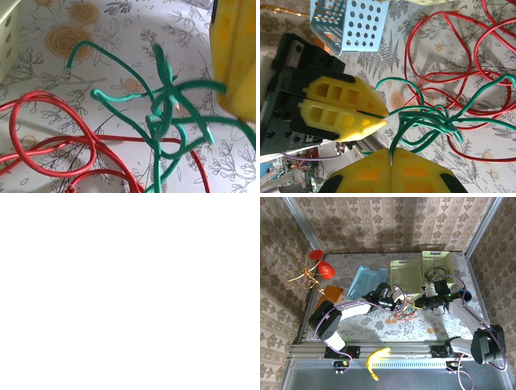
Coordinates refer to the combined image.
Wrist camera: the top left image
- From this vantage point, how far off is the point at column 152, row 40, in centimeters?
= 29.6
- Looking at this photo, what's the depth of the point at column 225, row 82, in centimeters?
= 9.1
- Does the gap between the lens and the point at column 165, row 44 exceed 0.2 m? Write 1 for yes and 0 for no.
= 1
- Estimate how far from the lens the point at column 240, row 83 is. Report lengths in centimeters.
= 8.3
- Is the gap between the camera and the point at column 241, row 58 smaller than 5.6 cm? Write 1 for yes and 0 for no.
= 0
